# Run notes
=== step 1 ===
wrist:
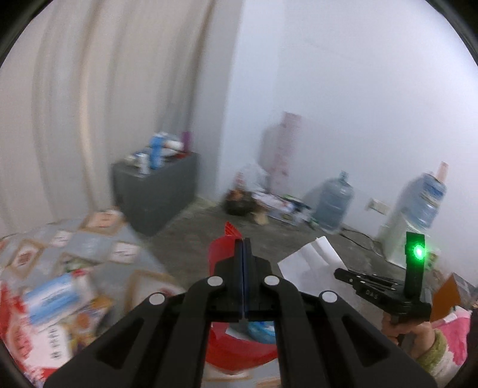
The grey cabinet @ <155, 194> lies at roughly 90.5cm from the camera.
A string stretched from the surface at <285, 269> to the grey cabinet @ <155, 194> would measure 81.2cm.
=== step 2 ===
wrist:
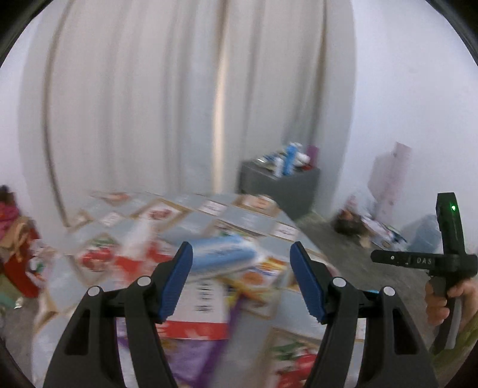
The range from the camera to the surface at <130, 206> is 46.1cm.
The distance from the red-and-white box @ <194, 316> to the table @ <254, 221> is 29.0cm.
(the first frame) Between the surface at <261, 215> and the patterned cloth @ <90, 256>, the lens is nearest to the patterned cloth @ <90, 256>.
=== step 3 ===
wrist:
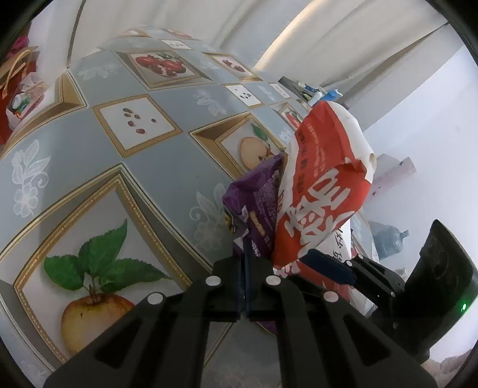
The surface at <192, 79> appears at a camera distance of 20.7cm.
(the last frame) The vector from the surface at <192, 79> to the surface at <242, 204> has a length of 20.4cm.
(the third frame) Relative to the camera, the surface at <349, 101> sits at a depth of 112.7cm.
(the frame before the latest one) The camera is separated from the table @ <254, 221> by 45.3cm.
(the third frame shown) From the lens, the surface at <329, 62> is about 83.9cm away.
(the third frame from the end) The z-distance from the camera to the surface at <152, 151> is 83.3cm.
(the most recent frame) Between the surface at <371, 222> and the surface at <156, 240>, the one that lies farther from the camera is the surface at <371, 222>.
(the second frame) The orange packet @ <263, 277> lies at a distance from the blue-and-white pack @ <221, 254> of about 8.0cm.
